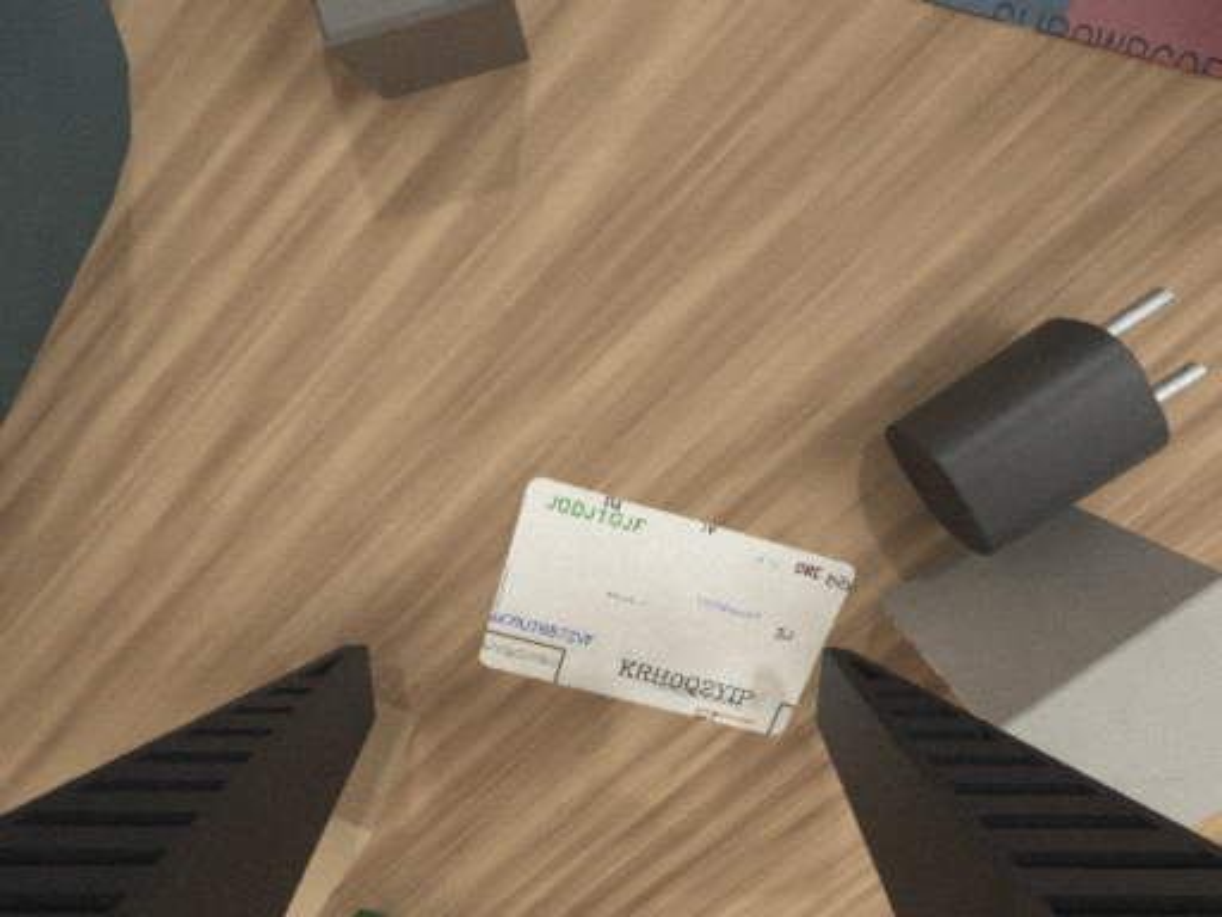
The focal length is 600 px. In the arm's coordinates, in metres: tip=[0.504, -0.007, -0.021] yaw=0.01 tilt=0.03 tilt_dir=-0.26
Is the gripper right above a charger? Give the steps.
Charger: at (1037, 428)
Where the gripper would land: (595, 605)
Offset right in the picture ~ 0.086 m
Offset up in the picture ~ 0.052 m
Picture right, in the arm's axes = (cos(yaw), sin(yaw)) = (cos(0.01), sin(0.01)) = (1.000, 0.010)
Picture up, in the arm's axes = (-sin(yaw), cos(yaw)) = (-0.010, 1.000)
Move = offset right * picture right + offset up * picture up = 0.086 * (1.000, 0.010) + 0.052 * (-0.010, 1.000) = (0.085, 0.053) m
New position = tip + move = (0.504, -0.007) + (0.085, 0.053) = (0.589, 0.046) m
Distance to move = sqrt(0.085**2 + 0.053**2) = 0.100 m
Lined up (within 0.02 m)? 0.100 >= 0.02, so no
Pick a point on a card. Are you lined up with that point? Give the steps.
Card: at (659, 607)
Where the gripper would land: (595, 605)
Offset right in the picture ~ 0.017 m
Offset up in the picture ~ -0.001 m
Picture right, in the arm's axes = (cos(yaw), sin(yaw)) = (cos(0.01), sin(0.01)) = (1.000, 0.010)
Picture up, in the arm's axes = (-sin(yaw), cos(yaw)) = (-0.010, 1.000)
Move = offset right * picture right + offset up * picture up = 0.017 * (1.000, 0.010) + (-0.001) * (-0.010, 1.000) = (0.017, -0.001) m
New position = tip + move = (0.504, -0.007) + (0.017, -0.001) = (0.521, -0.008) m
Distance to move = sqrt(0.017**2 + (-0.001)**2) = 0.017 m
Lined up (within 0.02 m)? 0.017 < 0.02, so yes
